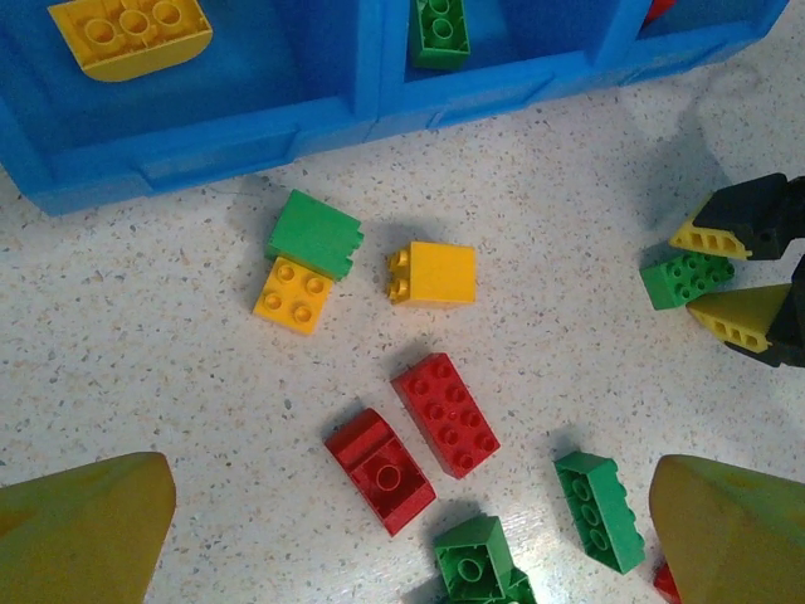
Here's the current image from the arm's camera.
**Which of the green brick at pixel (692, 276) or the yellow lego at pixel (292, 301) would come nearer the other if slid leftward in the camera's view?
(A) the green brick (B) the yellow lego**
A

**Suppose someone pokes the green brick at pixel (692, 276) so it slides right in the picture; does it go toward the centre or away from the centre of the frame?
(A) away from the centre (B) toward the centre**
A

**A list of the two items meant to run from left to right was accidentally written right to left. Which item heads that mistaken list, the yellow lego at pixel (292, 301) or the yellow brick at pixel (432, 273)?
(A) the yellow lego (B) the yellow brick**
B

